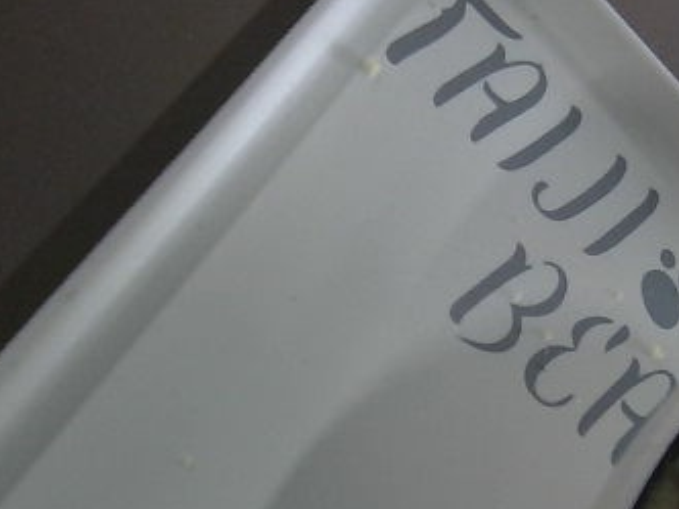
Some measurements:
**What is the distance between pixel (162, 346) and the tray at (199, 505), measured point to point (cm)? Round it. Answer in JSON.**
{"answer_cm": 3}

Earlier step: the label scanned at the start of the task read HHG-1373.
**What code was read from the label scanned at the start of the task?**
The label read HHG-1373.

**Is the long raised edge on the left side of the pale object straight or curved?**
The long raised edge is straight.

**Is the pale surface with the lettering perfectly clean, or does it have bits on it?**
It has a few small pale bits on it.

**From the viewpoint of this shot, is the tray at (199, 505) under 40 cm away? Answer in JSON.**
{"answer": true}

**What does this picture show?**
It shows a close-up of a pale, tray-like object with raised edges and grey lettering, lying against a dark background.

